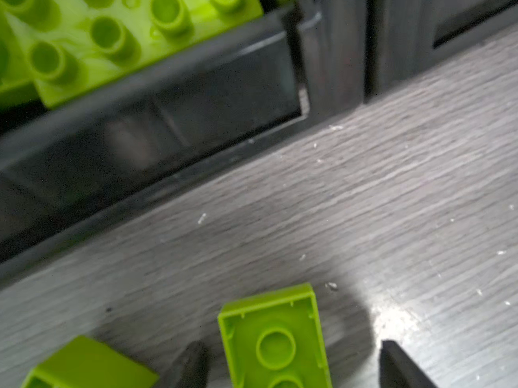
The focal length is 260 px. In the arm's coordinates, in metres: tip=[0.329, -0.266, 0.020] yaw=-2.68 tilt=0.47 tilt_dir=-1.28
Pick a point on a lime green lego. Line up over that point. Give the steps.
Lime green lego: pixel (279, 366)
Going straight down, the gripper lands at: (288, 358)
Gap right in the image ~ -0.003 m
Gap up in the image ~ 0.005 m, ignoring height (the point only appears below the landing spot because of the viewpoint)
Image right, in the arm's axes = (cos(yaw), sin(yaw)) = (cos(-2.68), sin(-2.68)) = (-0.895, -0.445)
Image up, in the arm's axes = (-sin(yaw), cos(yaw)) = (0.445, -0.895)
Move = gap right * image right + gap up * image up = -0.003 * (-0.895, -0.445) + 0.005 * (0.445, -0.895) = (0.005, -0.003) m
New position = tip + move = (0.329, -0.266) + (0.005, -0.003) = (0.334, -0.269) m
Distance to move = sqrt(0.005**2 + (-0.003)**2) = 0.006 m
Lined up already (within 0.02 m)? 0.006 < 0.02, so yes
